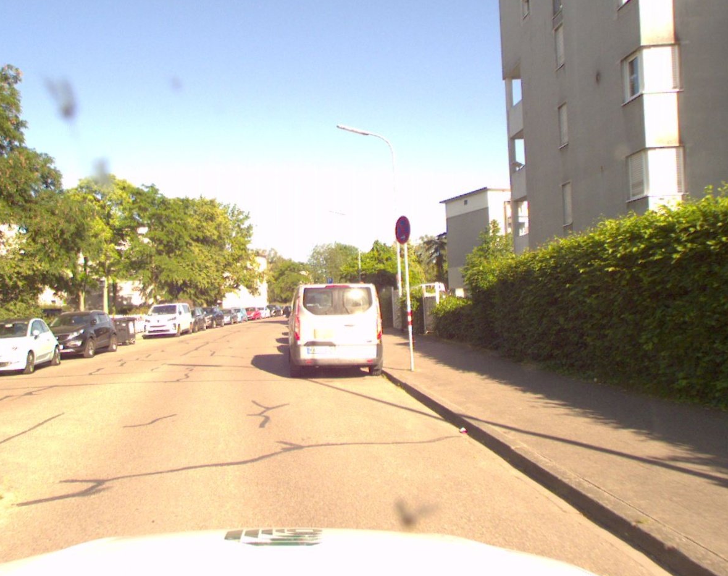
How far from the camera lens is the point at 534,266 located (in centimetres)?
1281

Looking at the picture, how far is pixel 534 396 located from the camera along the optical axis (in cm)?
895

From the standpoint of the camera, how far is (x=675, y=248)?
8.06 m

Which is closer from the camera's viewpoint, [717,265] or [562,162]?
[717,265]

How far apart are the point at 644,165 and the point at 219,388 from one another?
13.3 metres

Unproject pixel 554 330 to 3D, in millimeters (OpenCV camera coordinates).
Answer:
(3256, 772, 11487)

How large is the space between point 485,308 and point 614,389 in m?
6.85

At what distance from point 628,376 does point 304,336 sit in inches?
225

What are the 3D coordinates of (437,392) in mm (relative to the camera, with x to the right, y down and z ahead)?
(1028, 1612, 9616)

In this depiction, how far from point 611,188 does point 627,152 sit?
1253mm

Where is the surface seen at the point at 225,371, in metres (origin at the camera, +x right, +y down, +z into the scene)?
(-3.35, 1.94, 13.63)

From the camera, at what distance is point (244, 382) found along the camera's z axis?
11.5 meters

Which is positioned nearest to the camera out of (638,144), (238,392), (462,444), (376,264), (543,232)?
(462,444)

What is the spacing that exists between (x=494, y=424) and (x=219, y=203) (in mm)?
72071

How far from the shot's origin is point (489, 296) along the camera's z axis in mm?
15864

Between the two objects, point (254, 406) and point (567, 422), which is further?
point (254, 406)

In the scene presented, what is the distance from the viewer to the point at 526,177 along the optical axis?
2579 cm

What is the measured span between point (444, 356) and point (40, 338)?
433 inches

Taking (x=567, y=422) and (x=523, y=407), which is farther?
(x=523, y=407)

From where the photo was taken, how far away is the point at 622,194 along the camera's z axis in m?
18.8

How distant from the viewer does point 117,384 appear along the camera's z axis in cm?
1140

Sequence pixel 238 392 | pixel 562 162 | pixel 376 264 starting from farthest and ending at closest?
pixel 376 264, pixel 562 162, pixel 238 392

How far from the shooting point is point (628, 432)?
6.53m
